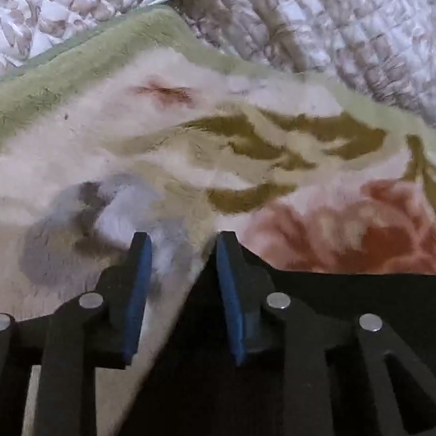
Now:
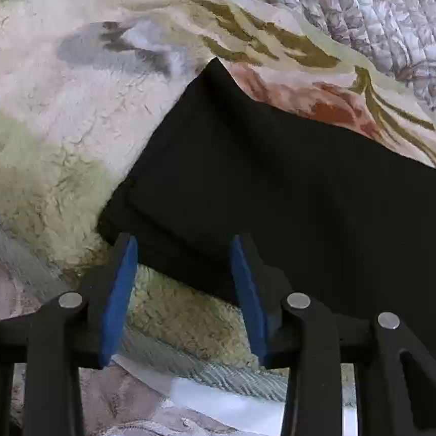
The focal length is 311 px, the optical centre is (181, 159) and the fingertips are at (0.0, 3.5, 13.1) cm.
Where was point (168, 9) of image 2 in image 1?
[161, 153]
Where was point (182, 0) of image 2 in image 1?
[182, 123]
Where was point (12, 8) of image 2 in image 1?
out of view
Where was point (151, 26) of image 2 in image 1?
[136, 194]
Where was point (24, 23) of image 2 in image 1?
out of view
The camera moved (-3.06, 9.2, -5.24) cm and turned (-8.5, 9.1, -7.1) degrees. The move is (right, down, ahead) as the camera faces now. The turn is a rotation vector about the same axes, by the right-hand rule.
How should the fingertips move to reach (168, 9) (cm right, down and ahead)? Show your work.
In image 1: (161, 153)
Lens distortion: too large to triangulate
Depth ≈ 24.4 cm
Right of the camera ≈ -1.1 cm
Down from the camera ≈ -12.8 cm
Offset = (right, down, depth) − fingertips = (-1.1, -12.8, 24.4) − (0.0, 3.5, 13.1) = (-1.1, -16.3, 11.3) cm
Between the fingers? no
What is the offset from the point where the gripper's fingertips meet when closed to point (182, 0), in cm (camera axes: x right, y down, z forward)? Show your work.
In image 1: (182, 123)
Lens distortion: too large to triangulate
Depth ≈ 25.9 cm
Right of the camera ≈ 0.1 cm
Down from the camera ≈ -14.7 cm
Offset = (right, down, depth) − fingertips = (0.1, -14.7, 25.9) − (0.0, 3.5, 13.1) = (0.1, -18.2, 12.8) cm
Between the fingers? no
